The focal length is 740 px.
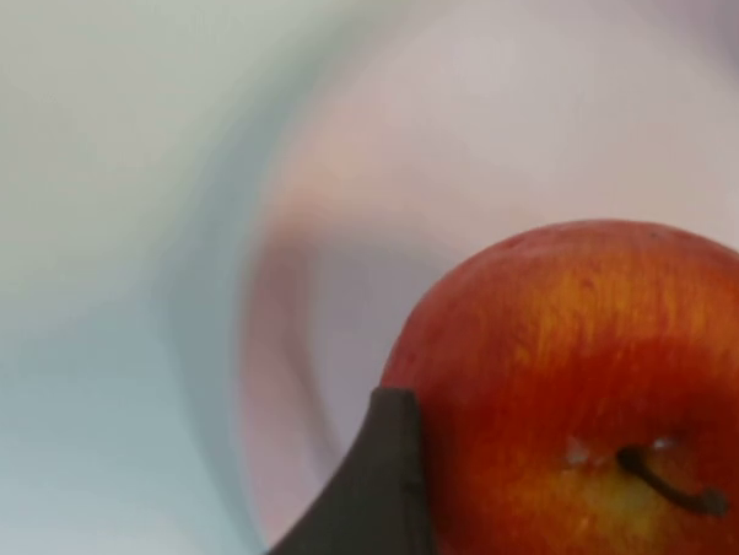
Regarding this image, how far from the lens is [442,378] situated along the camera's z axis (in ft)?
0.346

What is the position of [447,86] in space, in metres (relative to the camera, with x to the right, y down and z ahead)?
(0.020, -0.049, 0.192)

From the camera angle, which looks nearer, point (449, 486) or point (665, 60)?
point (449, 486)

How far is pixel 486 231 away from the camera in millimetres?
197

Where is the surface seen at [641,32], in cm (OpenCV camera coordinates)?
(6.6, -5.9, 18.4)

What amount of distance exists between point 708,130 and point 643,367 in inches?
4.40

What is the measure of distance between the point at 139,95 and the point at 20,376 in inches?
3.53

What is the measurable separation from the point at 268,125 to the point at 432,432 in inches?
4.80

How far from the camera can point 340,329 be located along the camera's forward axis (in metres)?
0.205

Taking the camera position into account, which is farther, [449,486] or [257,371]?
[257,371]

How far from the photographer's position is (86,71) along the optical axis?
8.12 inches

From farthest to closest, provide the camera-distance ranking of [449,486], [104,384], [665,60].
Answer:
1. [104,384]
2. [665,60]
3. [449,486]

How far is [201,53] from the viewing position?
0.202 meters

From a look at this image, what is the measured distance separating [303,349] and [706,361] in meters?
0.124

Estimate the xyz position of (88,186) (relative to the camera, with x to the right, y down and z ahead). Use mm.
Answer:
(-79, -26, 211)

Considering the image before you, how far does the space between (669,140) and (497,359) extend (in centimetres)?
11.3

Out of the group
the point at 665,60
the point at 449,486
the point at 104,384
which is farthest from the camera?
the point at 104,384

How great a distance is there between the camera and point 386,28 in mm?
179

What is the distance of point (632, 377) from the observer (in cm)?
9.8

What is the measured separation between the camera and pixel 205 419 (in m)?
0.215

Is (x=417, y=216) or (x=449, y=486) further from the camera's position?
(x=417, y=216)

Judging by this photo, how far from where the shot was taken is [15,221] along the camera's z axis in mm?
215
